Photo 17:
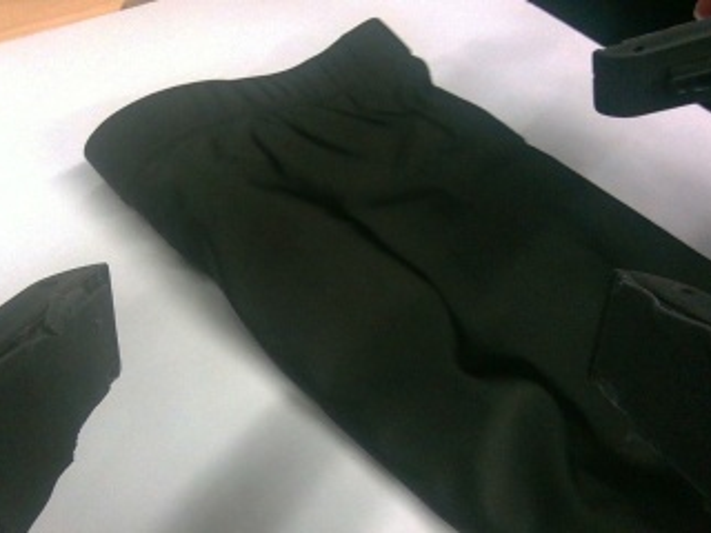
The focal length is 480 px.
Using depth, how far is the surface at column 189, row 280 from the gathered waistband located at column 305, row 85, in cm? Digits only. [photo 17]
11.0

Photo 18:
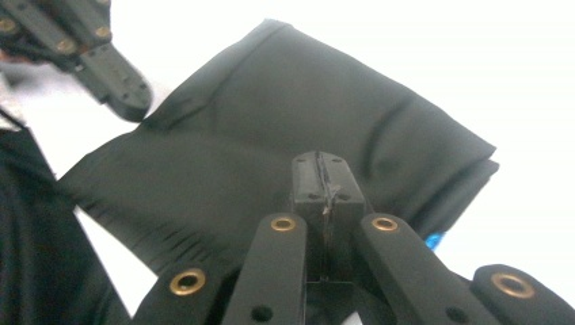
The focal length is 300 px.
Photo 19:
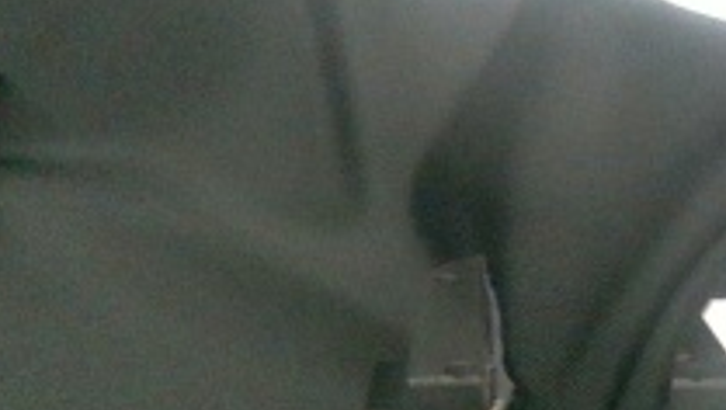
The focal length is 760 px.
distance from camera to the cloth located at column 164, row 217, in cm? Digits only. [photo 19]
14.0

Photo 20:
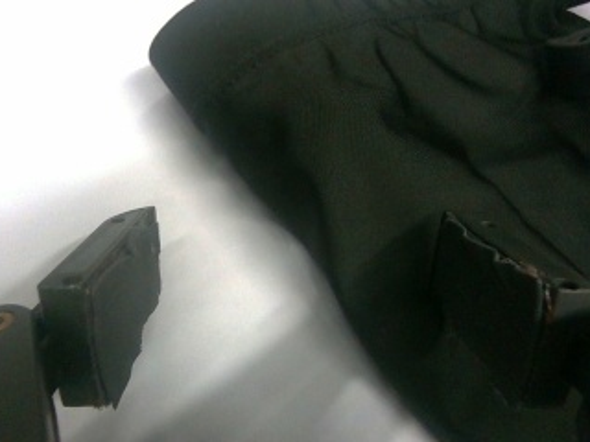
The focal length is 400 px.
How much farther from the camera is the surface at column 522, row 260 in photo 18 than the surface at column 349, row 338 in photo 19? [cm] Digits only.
4.0

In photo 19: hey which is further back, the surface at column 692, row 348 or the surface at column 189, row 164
surface at column 189, row 164

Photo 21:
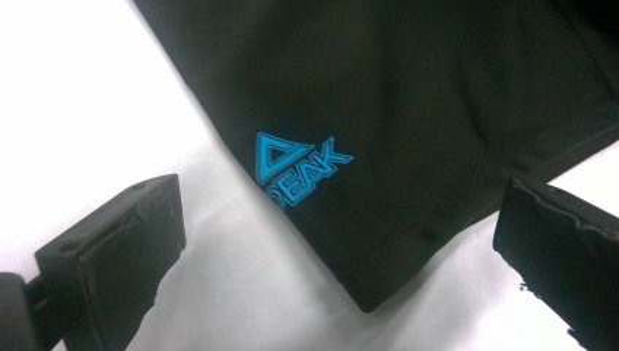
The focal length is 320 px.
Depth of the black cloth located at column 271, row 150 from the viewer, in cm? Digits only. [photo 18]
20.0

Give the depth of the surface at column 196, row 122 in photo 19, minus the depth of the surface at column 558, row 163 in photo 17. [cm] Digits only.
-11.5

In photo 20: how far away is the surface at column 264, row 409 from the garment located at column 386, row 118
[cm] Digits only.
8.5

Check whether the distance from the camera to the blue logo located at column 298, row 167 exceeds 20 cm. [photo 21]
no

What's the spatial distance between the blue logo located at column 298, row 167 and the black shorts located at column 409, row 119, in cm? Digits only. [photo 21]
5.0

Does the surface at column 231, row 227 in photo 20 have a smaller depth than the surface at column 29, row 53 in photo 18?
yes

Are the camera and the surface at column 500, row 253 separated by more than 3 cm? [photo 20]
yes

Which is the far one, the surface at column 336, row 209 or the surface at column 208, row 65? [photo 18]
surface at column 208, row 65

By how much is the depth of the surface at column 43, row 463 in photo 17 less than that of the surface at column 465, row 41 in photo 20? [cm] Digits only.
9.1

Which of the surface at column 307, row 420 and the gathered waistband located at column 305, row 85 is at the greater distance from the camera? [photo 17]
gathered waistband located at column 305, row 85

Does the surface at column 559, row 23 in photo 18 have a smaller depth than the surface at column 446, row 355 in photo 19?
no

